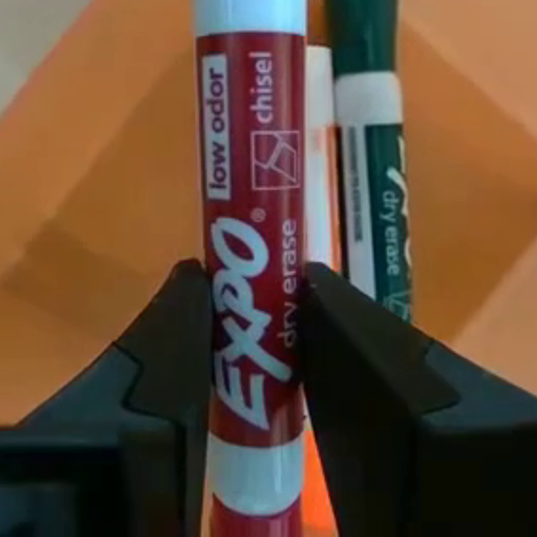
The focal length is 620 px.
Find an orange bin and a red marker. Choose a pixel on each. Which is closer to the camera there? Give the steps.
Orange bin: at (513, 236), depth ≈ 16.9 cm
Red marker: at (247, 177), depth ≈ 9.2 cm
Depths: 9.2 < 16.9
Answer: red marker
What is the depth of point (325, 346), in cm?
8.8
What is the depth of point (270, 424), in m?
0.095
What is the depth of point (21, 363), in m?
0.165
